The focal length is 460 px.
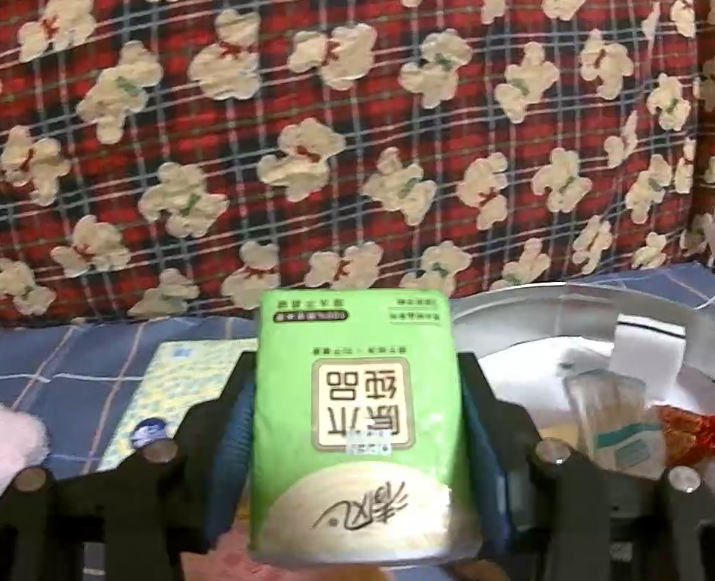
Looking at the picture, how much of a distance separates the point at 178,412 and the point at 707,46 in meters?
0.71

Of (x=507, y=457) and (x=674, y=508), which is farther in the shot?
(x=507, y=457)

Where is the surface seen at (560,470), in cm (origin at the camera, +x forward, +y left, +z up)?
(7.5, -3.7, -3.4)

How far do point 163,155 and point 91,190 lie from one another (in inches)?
2.98

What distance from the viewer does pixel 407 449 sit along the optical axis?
0.314 ft

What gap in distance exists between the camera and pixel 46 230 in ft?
1.16

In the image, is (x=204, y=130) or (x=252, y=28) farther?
(x=204, y=130)

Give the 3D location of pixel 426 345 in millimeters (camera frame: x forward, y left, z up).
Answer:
(110, -17, -13)

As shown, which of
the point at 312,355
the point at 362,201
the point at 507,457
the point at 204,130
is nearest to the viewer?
the point at 507,457

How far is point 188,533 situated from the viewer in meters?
0.07

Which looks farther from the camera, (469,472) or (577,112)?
(577,112)

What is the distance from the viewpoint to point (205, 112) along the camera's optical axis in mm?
346

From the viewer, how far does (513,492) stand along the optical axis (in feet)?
0.24

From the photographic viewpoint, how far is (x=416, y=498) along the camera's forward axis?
0.294 feet

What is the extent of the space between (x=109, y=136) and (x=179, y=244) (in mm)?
118

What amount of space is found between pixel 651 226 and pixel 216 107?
541mm

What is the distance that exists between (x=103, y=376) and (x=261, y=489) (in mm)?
321

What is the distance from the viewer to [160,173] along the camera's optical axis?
0.36 m

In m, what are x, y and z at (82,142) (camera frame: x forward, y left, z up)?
(0.326, 0.237, 0.122)

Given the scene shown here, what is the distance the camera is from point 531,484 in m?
0.07

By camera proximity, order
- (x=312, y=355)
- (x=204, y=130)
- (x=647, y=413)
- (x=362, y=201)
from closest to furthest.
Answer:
(x=312, y=355) < (x=647, y=413) < (x=204, y=130) < (x=362, y=201)

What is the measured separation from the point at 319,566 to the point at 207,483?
32 millimetres

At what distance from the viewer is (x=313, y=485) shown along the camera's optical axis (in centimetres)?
9.1
